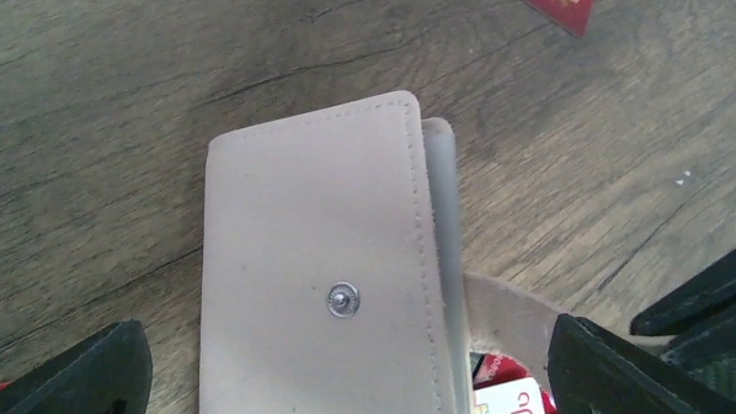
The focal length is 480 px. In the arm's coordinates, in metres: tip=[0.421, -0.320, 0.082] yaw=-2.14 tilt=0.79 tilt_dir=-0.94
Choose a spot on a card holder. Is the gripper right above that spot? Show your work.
Card holder: at (335, 341)
Going straight down, the gripper lands at: (310, 342)
Error right in the picture ~ 0.005 m
Error up in the picture ~ 0.000 m
Picture right, in the arm's axes = (cos(yaw), sin(yaw)) = (cos(-2.14), sin(-2.14)) = (-0.539, -0.842)
Picture up, in the arm's axes = (-sin(yaw), cos(yaw)) = (0.842, -0.539)
Move = error right * picture right + error up * picture up = 0.005 * (-0.539, -0.842) + 0.000 * (0.842, -0.539) = (-0.003, -0.004) m
Goal = tip + move = (0.421, -0.320) + (-0.003, -0.004) = (0.418, -0.324) m
Distance to move = sqrt((-0.003)**2 + (-0.004)**2) = 0.005 m
Lined up (within 0.02 m)? 0.005 < 0.02, so yes
